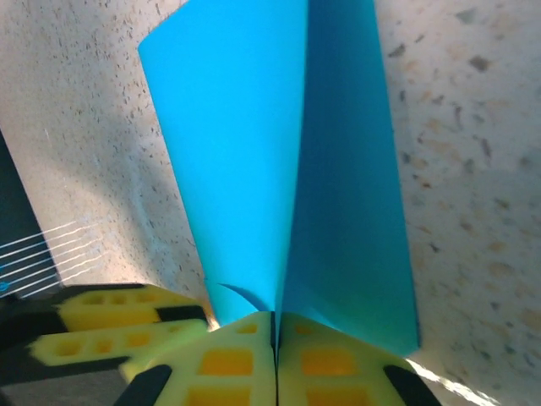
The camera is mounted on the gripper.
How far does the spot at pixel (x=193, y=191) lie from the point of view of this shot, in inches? around 5.1 in
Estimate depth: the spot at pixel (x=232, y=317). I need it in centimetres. around 14.2 cm
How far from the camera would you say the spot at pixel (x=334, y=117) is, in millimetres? around 72 mm
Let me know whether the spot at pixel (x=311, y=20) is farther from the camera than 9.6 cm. no
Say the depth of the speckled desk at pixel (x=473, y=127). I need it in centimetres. around 5.5 cm
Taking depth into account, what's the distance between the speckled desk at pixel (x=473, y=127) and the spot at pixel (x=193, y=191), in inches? around 3.9 in
